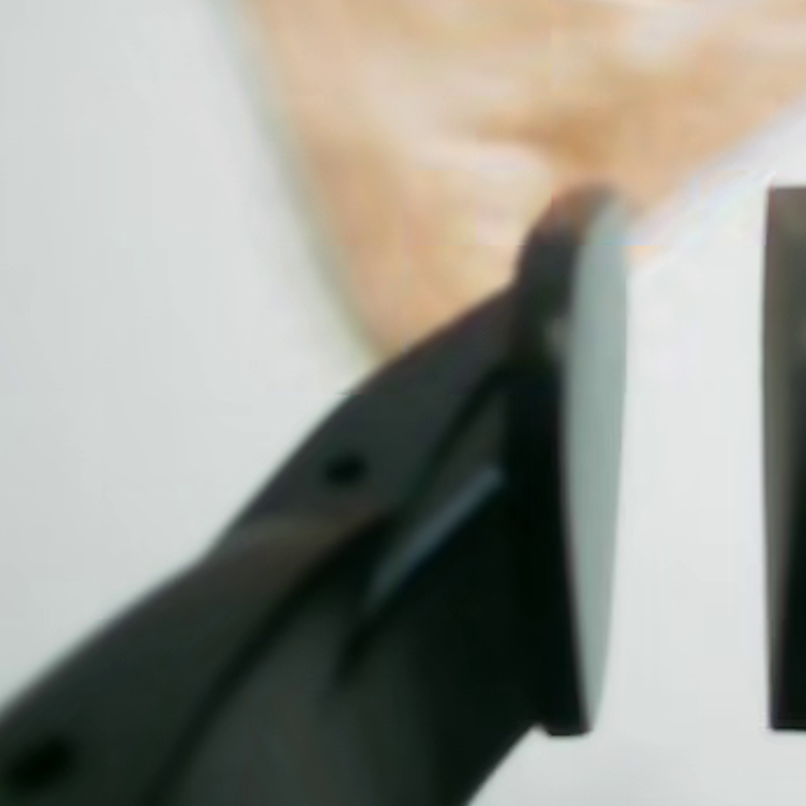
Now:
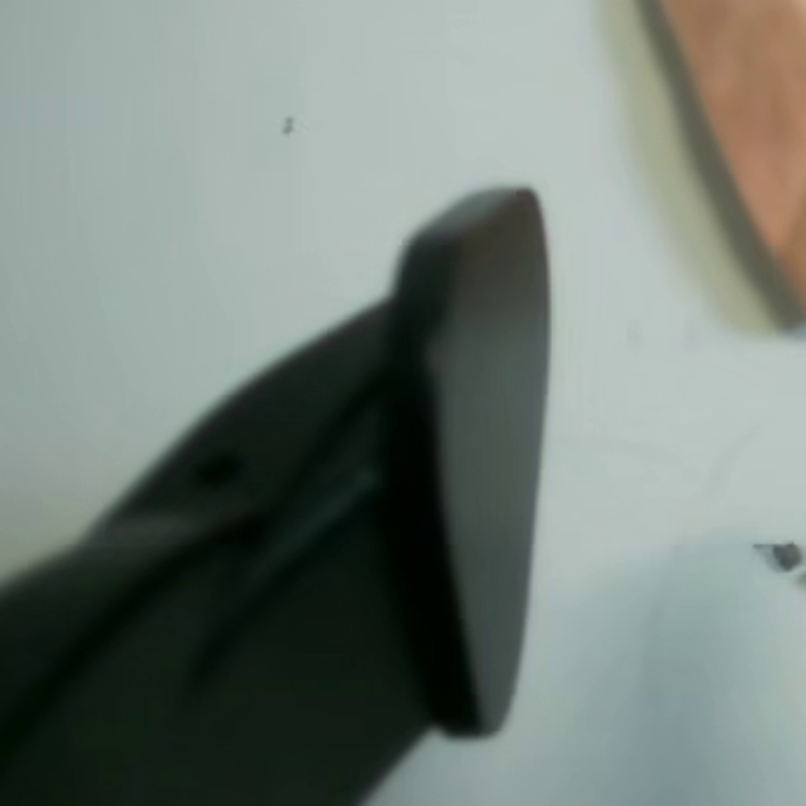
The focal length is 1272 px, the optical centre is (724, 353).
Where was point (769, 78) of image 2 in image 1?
[379, 208]
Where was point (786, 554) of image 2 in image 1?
hidden
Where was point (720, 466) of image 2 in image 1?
hidden
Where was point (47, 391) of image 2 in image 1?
out of view
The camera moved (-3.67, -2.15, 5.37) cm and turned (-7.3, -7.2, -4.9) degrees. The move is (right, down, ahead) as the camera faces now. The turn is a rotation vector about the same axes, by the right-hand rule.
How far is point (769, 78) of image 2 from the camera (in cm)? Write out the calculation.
Match in image 1: (379, 208)
Lens distortion: small
Corrected for the turn = (379, 208) rotated by (7.3, 7.2, 4.9) degrees = (560, 24)
Disparity in x = 560 - 769 = -209 px
Pixels from centre = 560 - 724 = -164 px
Depth = (focal length * move right - pixels from centre * move ahead) / disparity = (1272 * (-3.67) - (-164) * 5.37) / (-209) = (-4668.24 - (-880.68)) / (-209) = -3787.56 / (-209) = 18.1 cm
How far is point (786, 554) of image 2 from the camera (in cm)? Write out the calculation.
Match in image 1: hidden, so can't triangulate
Estimated depth: about 17.4 cm
